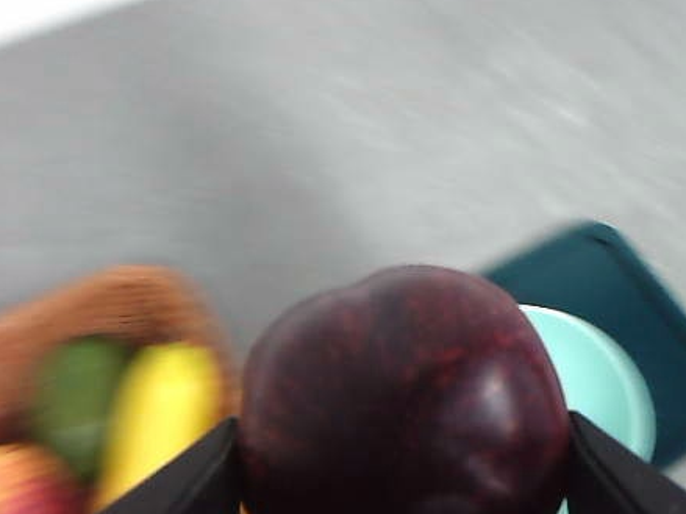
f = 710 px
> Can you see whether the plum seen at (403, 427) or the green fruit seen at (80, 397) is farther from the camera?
the green fruit
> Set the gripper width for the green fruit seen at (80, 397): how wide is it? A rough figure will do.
0.04m
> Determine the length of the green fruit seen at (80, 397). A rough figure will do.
0.06m
